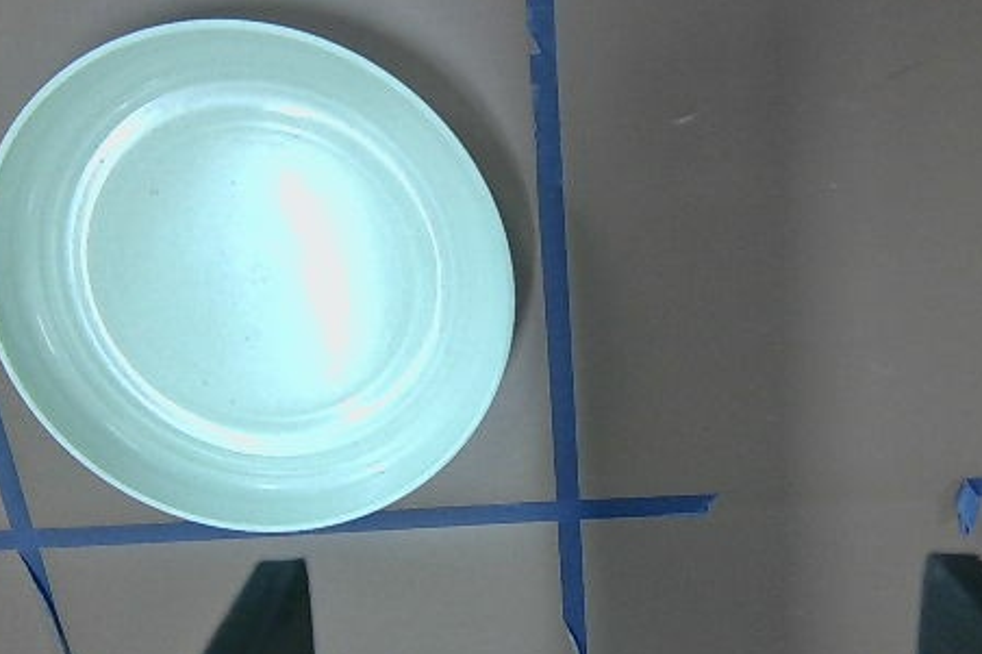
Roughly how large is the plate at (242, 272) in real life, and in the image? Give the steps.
Actual span ~ 19.7 cm
Edge pixels: (49, 80), (440, 470)
Apparent span = sqrt((440 - 49)**2 + (470 - 80)**2) = 552 px
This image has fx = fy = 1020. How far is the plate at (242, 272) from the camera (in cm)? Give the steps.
Distance from the camera = focal length * actual span / apparent span = 1020 * 19.7 / 552 = 36.4 cm
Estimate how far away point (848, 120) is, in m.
0.374
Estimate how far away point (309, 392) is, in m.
0.408
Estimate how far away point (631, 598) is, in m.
0.452
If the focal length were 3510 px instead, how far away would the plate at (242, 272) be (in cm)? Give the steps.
Distance from the camera = focal length * actual span / apparent span = 3510 * 19.7 / 552 = 125.3 cm
